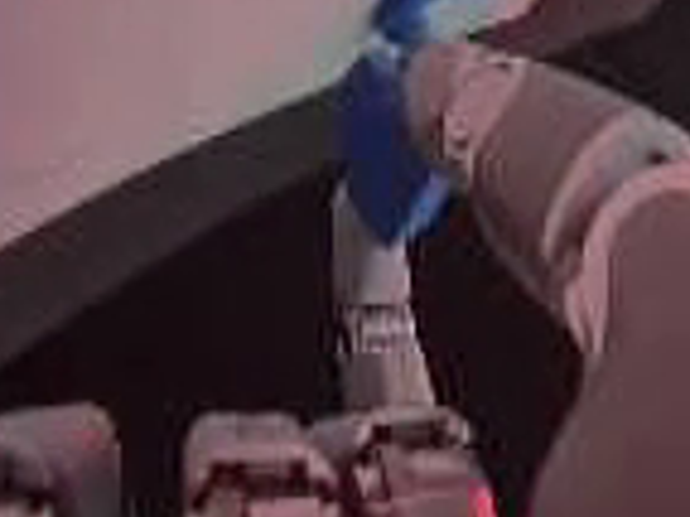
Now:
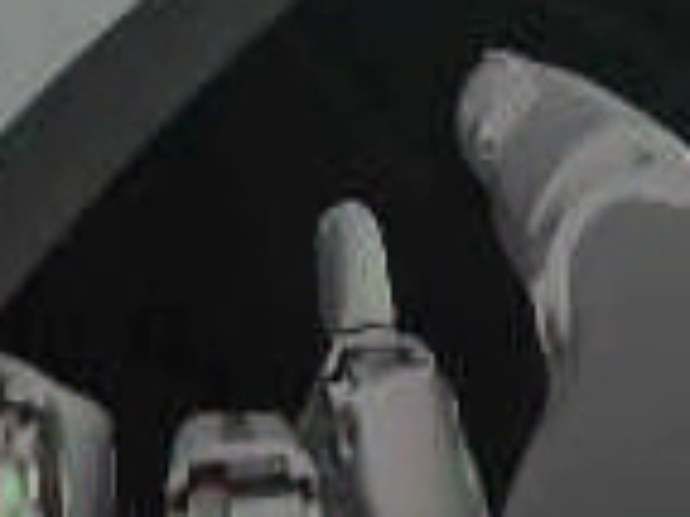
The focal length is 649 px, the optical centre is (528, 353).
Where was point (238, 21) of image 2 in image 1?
[129, 260]
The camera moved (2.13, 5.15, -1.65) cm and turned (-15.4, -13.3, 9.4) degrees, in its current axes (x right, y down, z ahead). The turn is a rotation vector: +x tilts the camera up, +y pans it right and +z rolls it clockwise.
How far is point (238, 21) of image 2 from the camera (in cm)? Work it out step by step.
Same point in image 1: (129, 260)
Lens distortion: too large to triangulate
Depth by eye: about 28.0 cm
